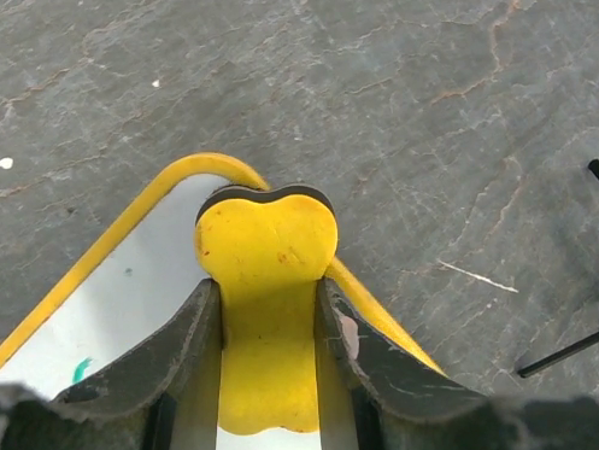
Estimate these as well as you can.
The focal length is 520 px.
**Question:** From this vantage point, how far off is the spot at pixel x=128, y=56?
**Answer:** Roughly 0.313 metres

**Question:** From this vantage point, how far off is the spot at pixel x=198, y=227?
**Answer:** Roughly 0.136 metres

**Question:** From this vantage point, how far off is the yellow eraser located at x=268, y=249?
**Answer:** Roughly 0.137 metres

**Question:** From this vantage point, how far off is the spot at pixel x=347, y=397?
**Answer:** Roughly 0.078 metres

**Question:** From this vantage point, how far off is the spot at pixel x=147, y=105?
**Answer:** Roughly 0.311 metres

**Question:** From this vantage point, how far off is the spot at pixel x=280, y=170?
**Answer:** Roughly 0.333 metres

